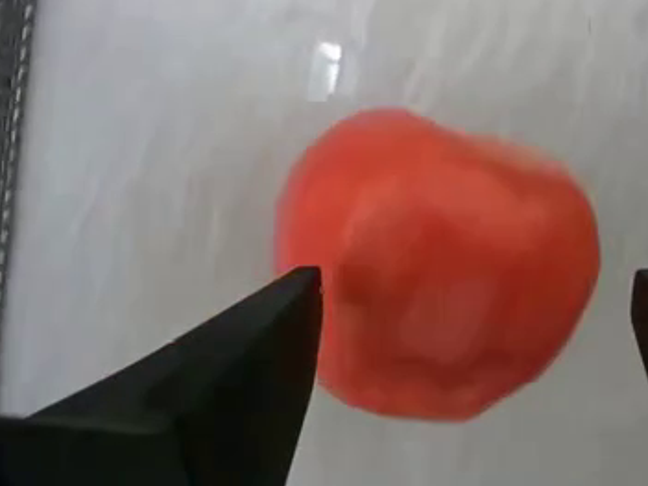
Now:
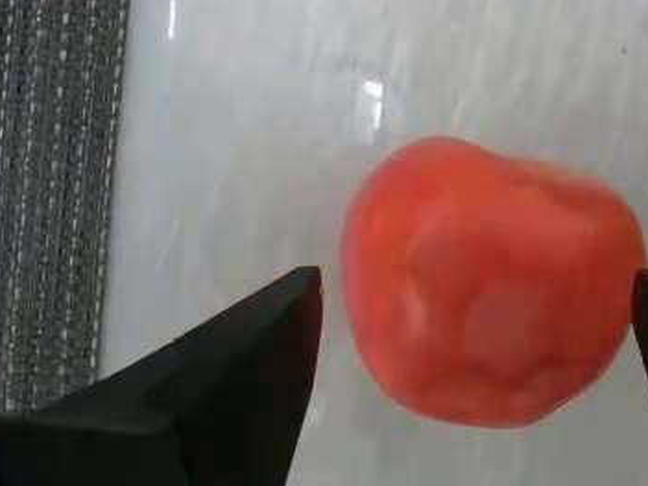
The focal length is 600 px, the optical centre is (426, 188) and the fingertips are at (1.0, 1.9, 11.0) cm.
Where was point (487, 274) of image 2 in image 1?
[431, 261]
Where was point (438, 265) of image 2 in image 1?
[379, 249]
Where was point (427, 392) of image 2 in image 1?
[361, 384]
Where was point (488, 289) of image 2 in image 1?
[431, 277]
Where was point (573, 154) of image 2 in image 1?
[530, 131]
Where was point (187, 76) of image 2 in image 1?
[113, 18]
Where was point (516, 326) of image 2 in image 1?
[458, 317]
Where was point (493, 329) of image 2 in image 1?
[435, 320]
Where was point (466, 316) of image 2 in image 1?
[406, 305]
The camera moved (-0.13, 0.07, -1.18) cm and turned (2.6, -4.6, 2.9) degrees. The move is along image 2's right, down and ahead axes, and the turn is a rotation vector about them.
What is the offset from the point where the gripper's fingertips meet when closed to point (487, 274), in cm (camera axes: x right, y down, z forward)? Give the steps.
In image 1: (431, 261)
Lens distortion: small
With the camera's turn undone = (431, 261) rotated by (-2.6, 4.6, -2.9) degrees = (484, 288)
Disparity in y = 288 - 274 = 14 px
Pixels from centre = 288 - 188 = 100 px
Depth = (focal length × move down - pixels from centre × move ahead) / disparity = (600 × 0.07 - 100 × (-1.18)) / 14 = (42 - (-118)) / 14 = 160 / 14 = 11.4 cm
Right of the camera = (x - centre x) × depth / focal length = (487 - 426) × 11.4 / 600 = 1.2 cm
Down from the camera = (y - centre y) × depth / focal length = (274 - 188) × 11.4 / 600 = 1.6 cm
Offset = (right, down, depth) - fingertips = (1.2, 1.6, 11.4) - (1.0, 1.9, 11.0) = (0.2, -0.3, 0.4) cm
Between the fingers? maybe
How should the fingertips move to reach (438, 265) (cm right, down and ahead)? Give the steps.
In image 1: (379, 249)
Lens distortion: small
With the camera's turn undone = (379, 249) rotated by (-2.6, 4.6, -2.9) degrees = (431, 278)
Disparity in y = 278 - 265 = 13 px
Pixels from centre = 278 - 188 = 90 px
Depth = (focal length × move down - pixels from centre × move ahead) / disparity = (600 × 0.07 - 90 × (-1.18)) / 13 = (42 - (-106.2)) / 13 = 148.2 / 13 = 11.4 cm
Right of the camera = (x - centre x) × depth / focal length = (438 - 426) × 11.4 / 600 = 0.2 cm
Down from the camera = (y - centre y) × depth / focal length = (265 - 188) × 11.4 / 600 = 1.5 cm
Offset = (right, down, depth) - fingertips = (0.2, 1.5, 11.4) - (1.0, 1.9, 11.0) = (-0.8, -0.4, 0.4) cm
Between the fingers? maybe
